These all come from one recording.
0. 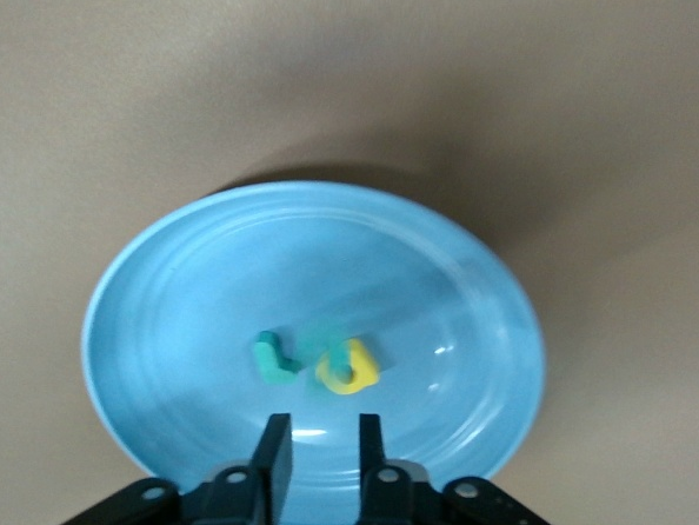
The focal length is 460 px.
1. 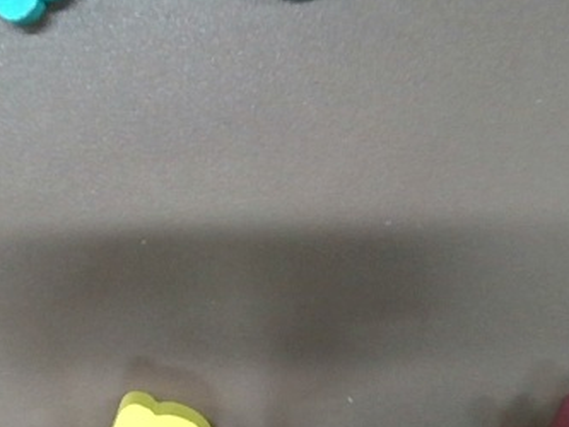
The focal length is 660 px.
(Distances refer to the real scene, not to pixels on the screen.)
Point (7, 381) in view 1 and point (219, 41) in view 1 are 0.09 m apart.
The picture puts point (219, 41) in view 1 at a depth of 0.14 m.
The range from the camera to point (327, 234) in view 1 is 0.14 m.
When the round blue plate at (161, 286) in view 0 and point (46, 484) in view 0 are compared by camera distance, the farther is point (46, 484) in view 0.
